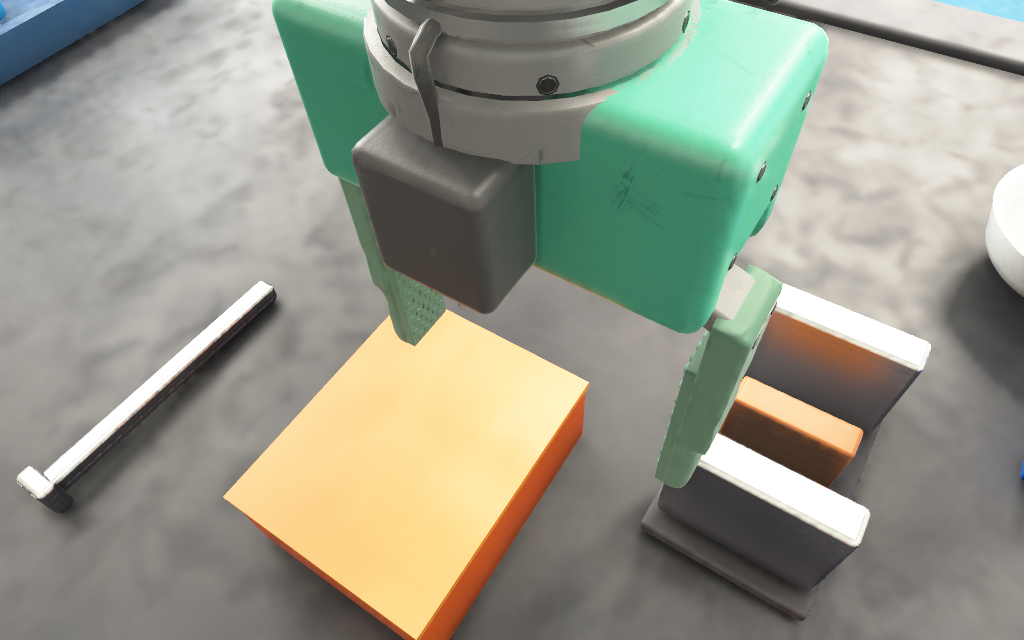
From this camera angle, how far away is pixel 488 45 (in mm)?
117

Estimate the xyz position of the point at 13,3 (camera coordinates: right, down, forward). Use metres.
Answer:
(-0.463, -0.294, 0.638)

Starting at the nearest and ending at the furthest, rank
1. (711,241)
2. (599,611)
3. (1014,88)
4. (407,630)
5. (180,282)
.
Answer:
(711,241), (407,630), (599,611), (180,282), (1014,88)

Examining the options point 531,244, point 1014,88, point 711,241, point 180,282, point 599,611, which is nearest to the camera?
point 711,241

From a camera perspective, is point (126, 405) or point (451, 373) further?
point (126, 405)

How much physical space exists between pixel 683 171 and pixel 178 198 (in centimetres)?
45.9

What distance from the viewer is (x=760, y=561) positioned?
308 mm

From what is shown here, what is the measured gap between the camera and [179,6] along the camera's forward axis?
2.111ft

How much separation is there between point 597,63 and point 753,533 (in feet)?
0.778

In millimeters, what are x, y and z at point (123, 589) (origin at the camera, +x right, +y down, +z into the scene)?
(-185, 128, 327)

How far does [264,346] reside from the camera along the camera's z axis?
1.336ft

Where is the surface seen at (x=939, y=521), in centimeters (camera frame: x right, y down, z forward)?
(20.3, 9.6, 32.7)

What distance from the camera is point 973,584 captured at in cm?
31.0

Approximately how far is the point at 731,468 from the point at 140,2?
0.677m

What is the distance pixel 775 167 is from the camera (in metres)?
0.139

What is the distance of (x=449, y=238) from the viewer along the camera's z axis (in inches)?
5.35

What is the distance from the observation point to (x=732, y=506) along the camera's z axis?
286mm

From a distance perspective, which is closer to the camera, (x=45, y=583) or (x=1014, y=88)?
(x=45, y=583)

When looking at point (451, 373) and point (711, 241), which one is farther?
point (451, 373)

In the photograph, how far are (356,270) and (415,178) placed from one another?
32.0cm

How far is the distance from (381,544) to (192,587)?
0.114 metres

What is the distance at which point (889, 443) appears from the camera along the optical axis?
351 millimetres

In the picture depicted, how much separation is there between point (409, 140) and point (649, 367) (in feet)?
0.906
